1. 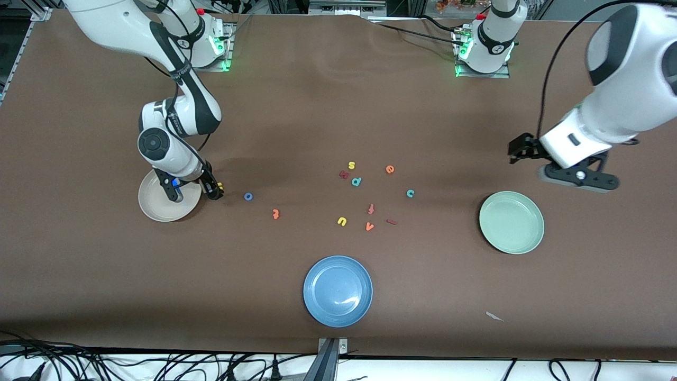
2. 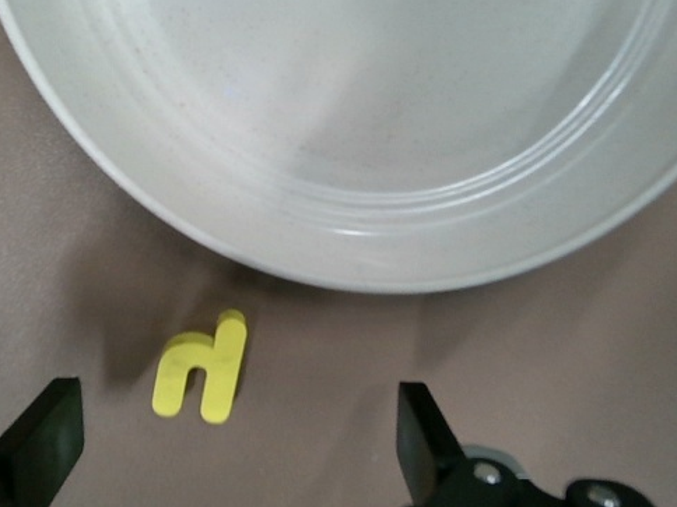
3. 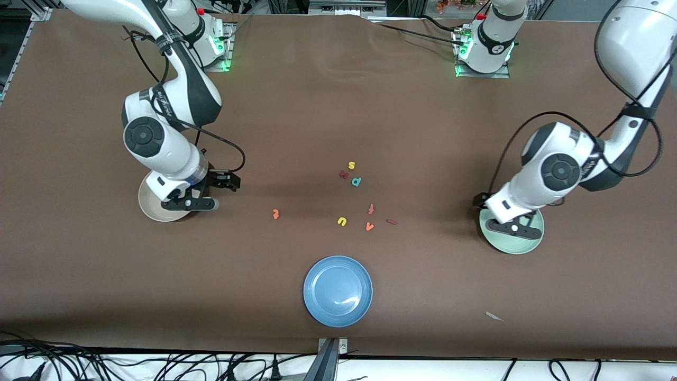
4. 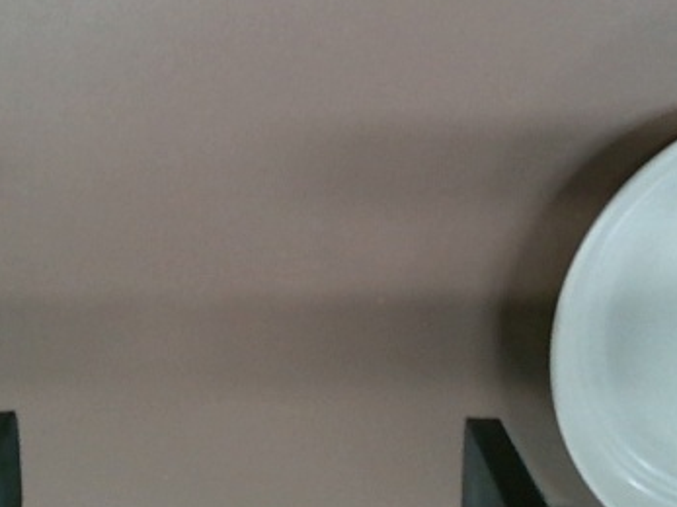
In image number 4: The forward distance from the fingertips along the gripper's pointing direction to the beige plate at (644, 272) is 135 millimetres.
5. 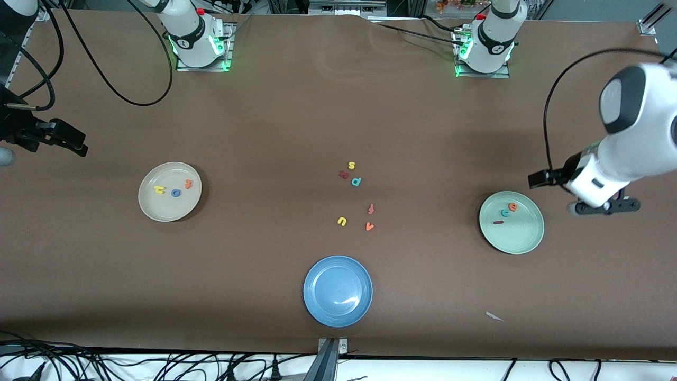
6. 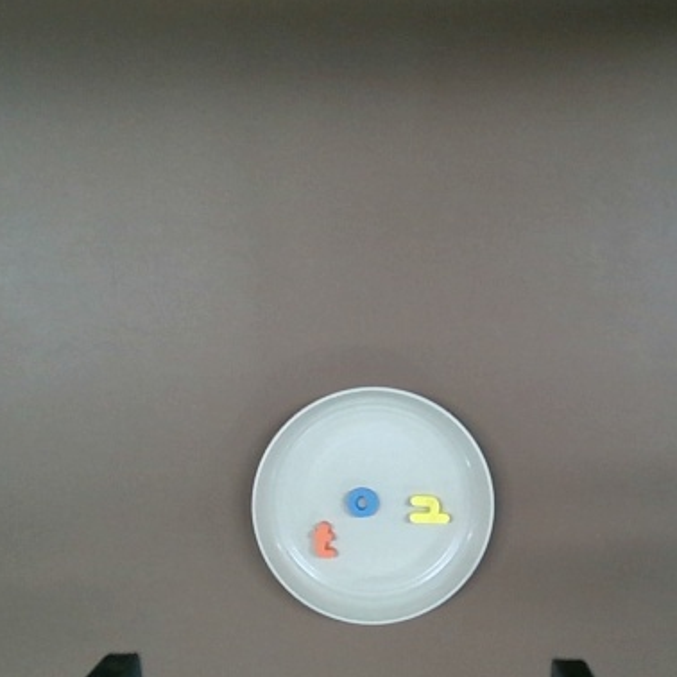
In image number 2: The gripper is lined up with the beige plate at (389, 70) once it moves 41 millimetres right and 96 millimetres up.
